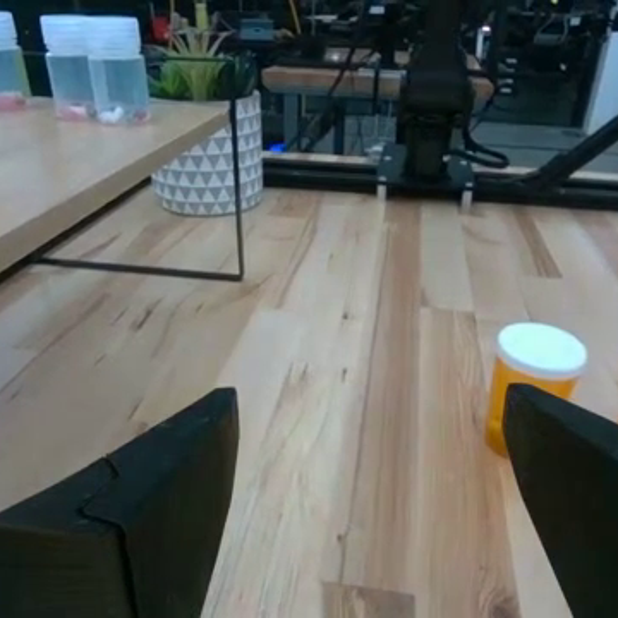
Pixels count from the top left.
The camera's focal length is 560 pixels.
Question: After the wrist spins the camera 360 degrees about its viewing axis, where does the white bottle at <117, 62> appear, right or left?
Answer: left

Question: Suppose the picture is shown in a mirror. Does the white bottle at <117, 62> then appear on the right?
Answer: yes

